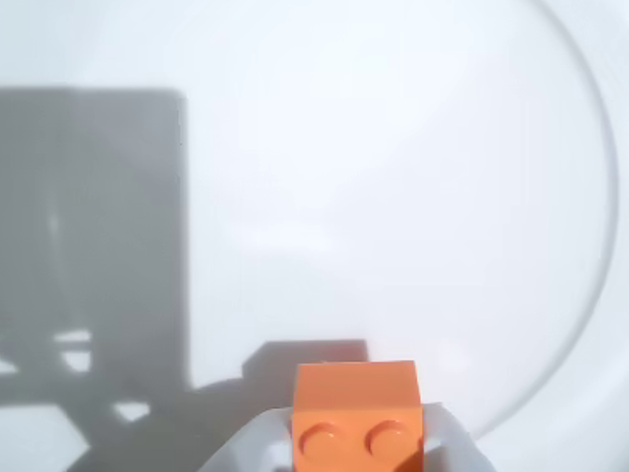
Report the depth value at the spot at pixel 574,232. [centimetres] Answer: 11.6
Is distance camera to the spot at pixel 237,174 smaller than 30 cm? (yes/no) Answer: Yes.
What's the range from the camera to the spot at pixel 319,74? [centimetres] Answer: 12.1
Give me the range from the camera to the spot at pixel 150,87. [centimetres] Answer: 12.4
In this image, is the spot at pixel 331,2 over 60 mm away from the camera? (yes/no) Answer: Yes.
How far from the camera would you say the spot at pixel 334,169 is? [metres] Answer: 0.121
